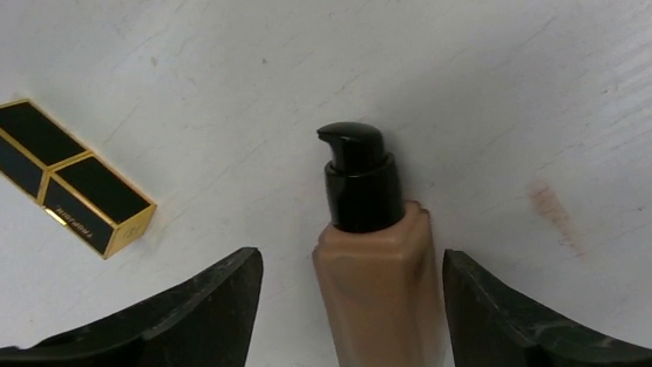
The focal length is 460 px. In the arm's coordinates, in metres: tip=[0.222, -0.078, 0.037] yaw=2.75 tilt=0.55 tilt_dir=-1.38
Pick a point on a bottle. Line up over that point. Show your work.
Bottle: at (381, 298)
Where the gripper would land: (350, 260)
Gap right in the image ≈ 0.012 m
Gap up in the image ≈ -0.009 m
Image right, in the arm's axes = (cos(yaw), sin(yaw)) = (cos(2.75), sin(2.75)) = (-0.924, 0.382)
Image up, in the arm's axes = (-sin(yaw), cos(yaw)) = (-0.382, -0.924)
Move = gap right × image right + gap up × image up = 0.012 × (-0.924, 0.382) + (-0.009) × (-0.382, -0.924) = (-0.008, 0.013) m
Target = tip + move = (0.222, -0.078) + (-0.008, 0.013) = (0.214, -0.065) m
Length of the move = √((-0.008)² + 0.013²) = 0.015 m
Lined up to begin with (within 0.02 m)? 0.015 < 0.02, so yes
